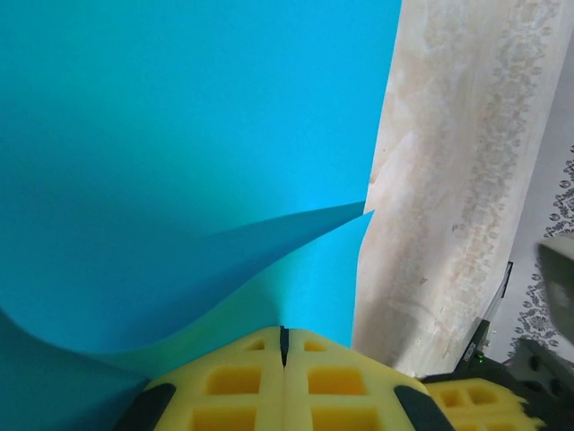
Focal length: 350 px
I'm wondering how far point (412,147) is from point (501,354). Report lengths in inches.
30.4 in

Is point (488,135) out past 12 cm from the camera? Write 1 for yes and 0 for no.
1

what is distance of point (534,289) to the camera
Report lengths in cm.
65.1 cm

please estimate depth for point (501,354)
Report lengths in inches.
28.2 in

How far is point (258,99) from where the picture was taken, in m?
0.067 m

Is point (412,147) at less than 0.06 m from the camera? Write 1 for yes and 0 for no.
0

